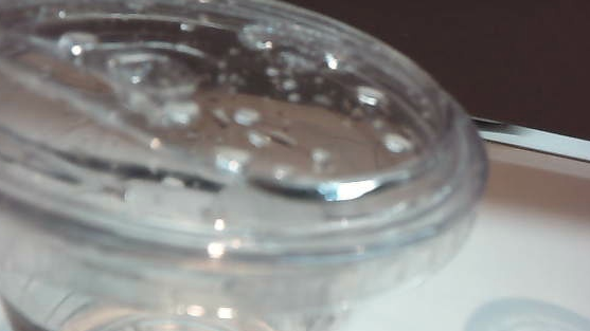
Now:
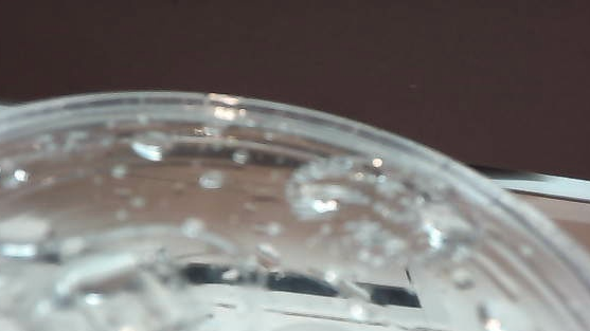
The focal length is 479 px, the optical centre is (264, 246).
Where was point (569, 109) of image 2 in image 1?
[543, 69]
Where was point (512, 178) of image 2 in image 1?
[489, 132]
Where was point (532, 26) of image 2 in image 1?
out of view
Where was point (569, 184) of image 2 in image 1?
[540, 140]
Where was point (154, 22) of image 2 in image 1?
out of view
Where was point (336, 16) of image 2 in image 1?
out of view
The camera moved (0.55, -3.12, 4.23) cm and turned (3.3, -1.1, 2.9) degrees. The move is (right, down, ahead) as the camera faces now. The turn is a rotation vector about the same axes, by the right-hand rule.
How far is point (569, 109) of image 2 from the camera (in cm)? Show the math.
In image 1: (543, 69)
Lens distortion: small
Without the rotation = (543, 69) rotated by (-3.3, 1.1, -2.9) degrees = (541, 84)
Disparity in x = 541 - 569 = -28 px
Pixels from centre = 541 - 264 = 277 px
Depth = (focal length * move right - pixels from centre * move ahead) / disparity = (479 * 0.55 - 277 * 4.23) / (-28) = (263.45 - 1171.71) / (-28) = -908.26 / (-28) = 32.4 cm
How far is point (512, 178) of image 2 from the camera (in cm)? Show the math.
In image 1: (489, 132)
Lens distortion: small
Without the rotation = (489, 132) rotated by (-3.3, 1.1, -2.9) degrees = (492, 149)
Disparity in y = 149 - 178 = -29 px
Pixels from centre = 149 - 246 = -97 px
Depth = (focal length * move down - pixels from centre * move ahead) / disparity = (479 * (-3.12) - (-97) * 4.23) / (-29) = (-1494.48 - (-410.31)) / (-29) = -1084.17 / (-29) = 37.4 cm
